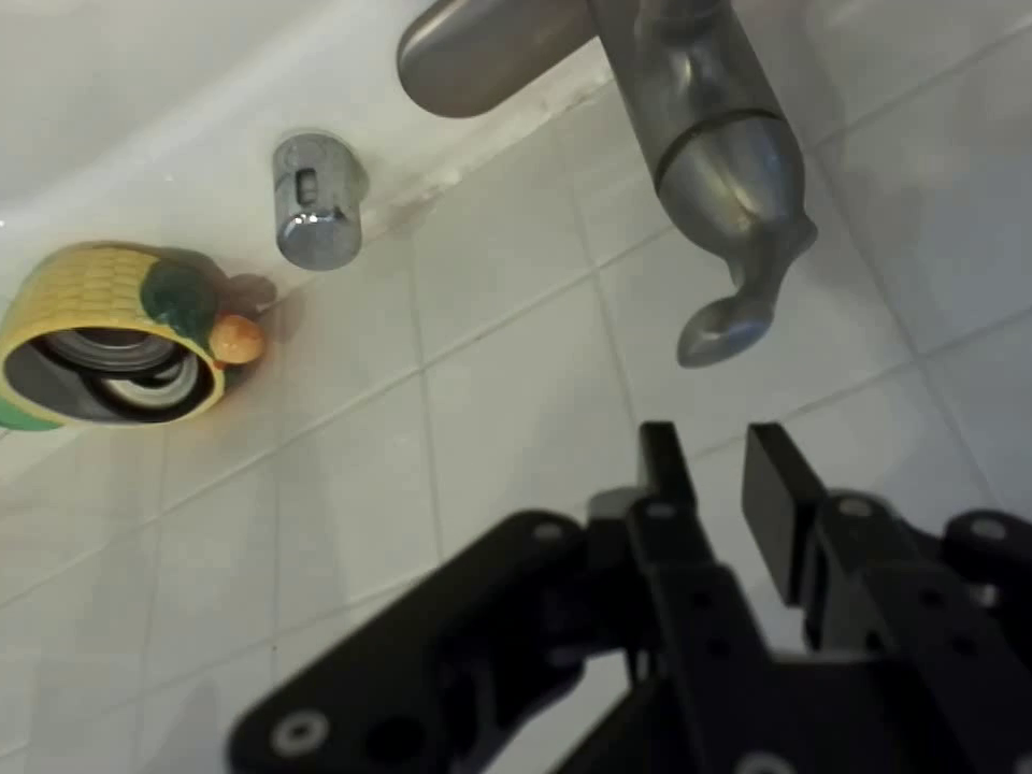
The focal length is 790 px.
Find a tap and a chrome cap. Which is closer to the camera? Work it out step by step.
Tap: pixel (697, 117), depth ≈ 26.8 cm
Chrome cap: pixel (318, 204), depth ≈ 40.0 cm
Depths: 26.8 < 40.0
Closer to the camera: tap
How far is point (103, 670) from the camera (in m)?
0.481
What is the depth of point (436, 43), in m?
0.390
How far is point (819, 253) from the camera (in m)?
0.321
